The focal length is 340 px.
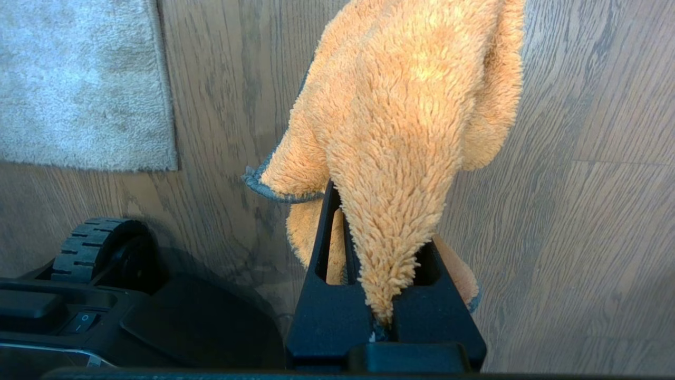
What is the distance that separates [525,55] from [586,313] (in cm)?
44.3

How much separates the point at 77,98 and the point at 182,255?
0.262 m

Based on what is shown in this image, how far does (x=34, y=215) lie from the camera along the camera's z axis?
52.2 centimetres

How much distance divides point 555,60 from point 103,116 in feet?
1.858

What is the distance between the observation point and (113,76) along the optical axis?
1.349 ft

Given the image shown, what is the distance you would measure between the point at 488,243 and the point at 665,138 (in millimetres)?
263

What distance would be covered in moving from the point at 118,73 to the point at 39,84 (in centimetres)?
11.2

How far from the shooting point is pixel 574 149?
44.8cm

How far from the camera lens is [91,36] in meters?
0.395

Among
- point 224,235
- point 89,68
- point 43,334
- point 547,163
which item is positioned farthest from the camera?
point 224,235

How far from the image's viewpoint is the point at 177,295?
1.481 feet

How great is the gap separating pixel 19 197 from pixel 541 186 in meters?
0.772

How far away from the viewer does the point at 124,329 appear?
12.85 inches

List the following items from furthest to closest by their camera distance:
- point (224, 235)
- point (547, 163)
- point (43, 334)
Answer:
point (224, 235) > point (547, 163) > point (43, 334)

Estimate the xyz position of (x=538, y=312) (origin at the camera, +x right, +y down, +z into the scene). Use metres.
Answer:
(0.342, 0.211, 0.568)

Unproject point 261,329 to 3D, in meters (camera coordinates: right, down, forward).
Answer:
(-0.120, 0.222, 0.531)

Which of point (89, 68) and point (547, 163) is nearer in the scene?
point (89, 68)

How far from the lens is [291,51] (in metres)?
0.410

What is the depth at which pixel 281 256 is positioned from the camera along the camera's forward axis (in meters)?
0.532

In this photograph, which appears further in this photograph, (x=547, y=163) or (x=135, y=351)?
(x=547, y=163)

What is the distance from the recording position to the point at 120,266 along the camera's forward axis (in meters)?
0.448

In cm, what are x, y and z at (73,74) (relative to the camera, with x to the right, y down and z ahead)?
(-32.6, -14.1, 41.4)

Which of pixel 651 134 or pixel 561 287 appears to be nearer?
pixel 651 134
